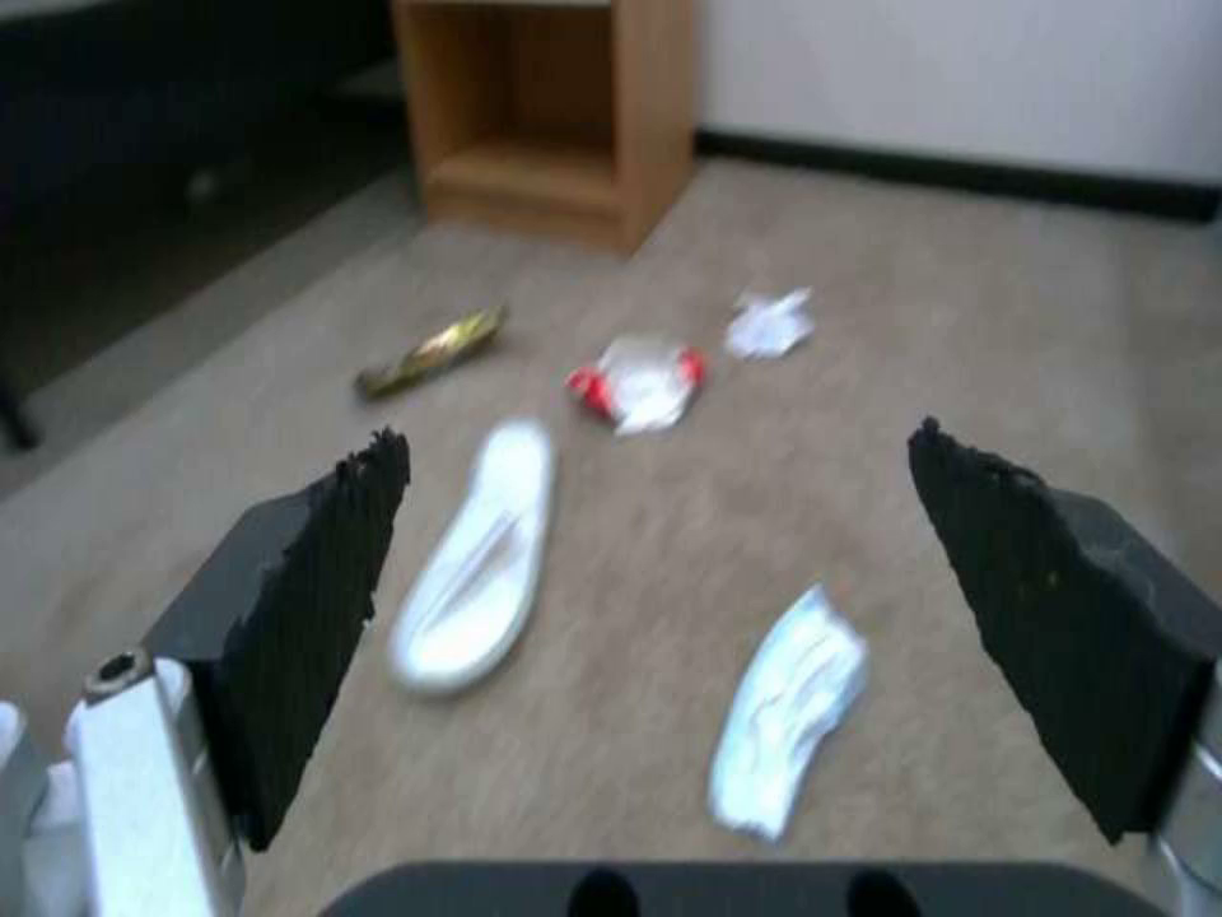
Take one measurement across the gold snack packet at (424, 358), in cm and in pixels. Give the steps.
Actual size ≈ 18.7 cm
Edges: (362, 392), (504, 316)
Apparent size = √((504 − 362)² + (392 − 316)²) = 161 px
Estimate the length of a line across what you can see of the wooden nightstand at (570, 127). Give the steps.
Actual size ≈ 49.5 cm
Edges: (410, 127), (694, 127)
Apparent size = 694 − 410 = 284 px
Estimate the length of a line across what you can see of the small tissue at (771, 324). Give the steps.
Actual size ≈ 11.2 cm
Edges: (726, 331), (811, 319)
Apparent size = √((811 − 726)² + (331 − 319)²) = 86 px
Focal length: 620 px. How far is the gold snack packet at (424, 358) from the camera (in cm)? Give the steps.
Depth = focal length × actual size / apparent size = 620 × 18.7 / 161 = 72.0 cm
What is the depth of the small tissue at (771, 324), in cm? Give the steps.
Depth = focal length × actual size / apparent size = 620 × 11.2 / 86 = 80.7 cm
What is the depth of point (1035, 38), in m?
0.943
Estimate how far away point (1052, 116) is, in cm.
97.6
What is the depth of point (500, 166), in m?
1.067
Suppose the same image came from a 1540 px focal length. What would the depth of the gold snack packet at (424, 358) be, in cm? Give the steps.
Depth = focal length × actual size / apparent size = 1540 × 18.7 / 161 = 178.9 cm
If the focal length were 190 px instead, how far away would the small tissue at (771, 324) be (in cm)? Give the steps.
Depth = focal length × actual size / apparent size = 190 × 11.2 / 86 = 24.7 cm
